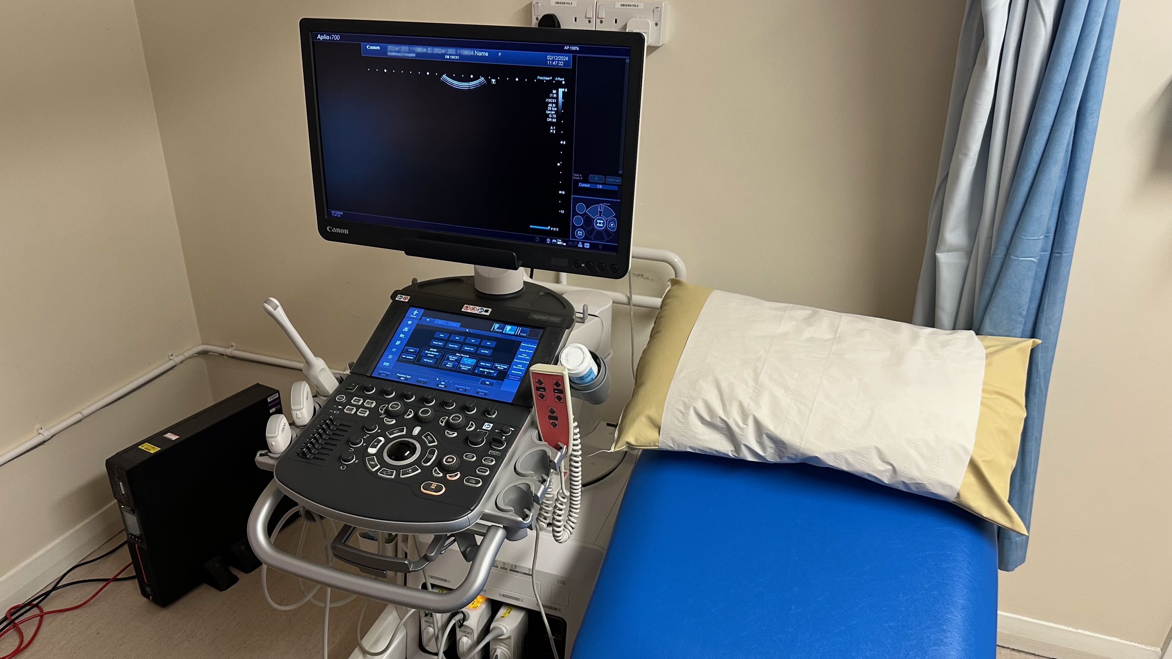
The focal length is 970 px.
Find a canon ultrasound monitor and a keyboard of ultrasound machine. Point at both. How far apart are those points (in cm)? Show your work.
Canon ultrasound monitor: pixel (475, 141), depth ≈ 159.6 cm
Keyboard of ultrasound machine: pixel (411, 438), depth ≈ 151.2 cm
Offset in the image plane ≈ 48.5 cm
Depth offset = 159.6 − 151.2 = 8.4 cm
Total distance = √(offset in the image plane² + depth offset²) = √(48.5² + 8.4²) = 49.2 cm
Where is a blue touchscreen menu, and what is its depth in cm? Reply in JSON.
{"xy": [458, 353], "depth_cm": 162.9}
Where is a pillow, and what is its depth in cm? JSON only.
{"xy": [832, 395], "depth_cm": 156.9}
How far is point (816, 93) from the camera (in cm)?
188.0
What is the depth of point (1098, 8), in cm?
153.6
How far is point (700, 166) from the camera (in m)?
2.005
